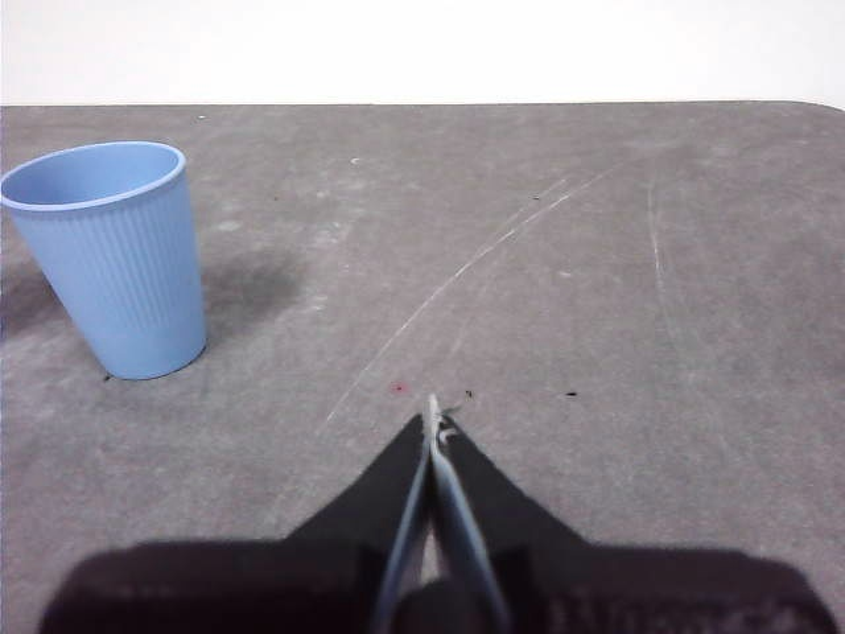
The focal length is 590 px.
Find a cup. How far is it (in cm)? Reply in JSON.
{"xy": [101, 211], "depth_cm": 24.6}
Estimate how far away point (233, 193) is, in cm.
51.8
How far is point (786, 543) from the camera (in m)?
0.230
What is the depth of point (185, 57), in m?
0.707
